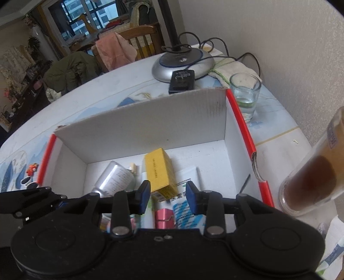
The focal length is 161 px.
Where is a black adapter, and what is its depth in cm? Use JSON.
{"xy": [182, 81], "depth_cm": 31.8}
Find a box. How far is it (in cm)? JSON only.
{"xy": [150, 120], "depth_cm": 22.1}
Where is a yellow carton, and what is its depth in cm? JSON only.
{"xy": [160, 172], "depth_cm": 20.8}
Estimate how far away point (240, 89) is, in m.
0.219
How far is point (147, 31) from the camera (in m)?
0.817
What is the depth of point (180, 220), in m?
0.182
